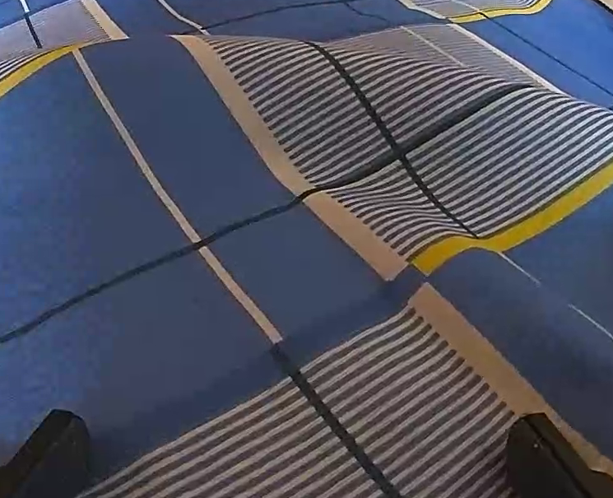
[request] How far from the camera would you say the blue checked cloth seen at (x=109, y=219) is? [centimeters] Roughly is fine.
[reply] 15 centimetres.
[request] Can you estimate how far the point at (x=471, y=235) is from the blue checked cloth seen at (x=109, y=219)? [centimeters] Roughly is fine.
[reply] Around 11 centimetres, point to point.
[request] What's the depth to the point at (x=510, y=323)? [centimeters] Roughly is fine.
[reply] 12 centimetres or so.
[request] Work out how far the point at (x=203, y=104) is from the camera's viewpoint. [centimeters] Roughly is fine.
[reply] Close to 17 centimetres.
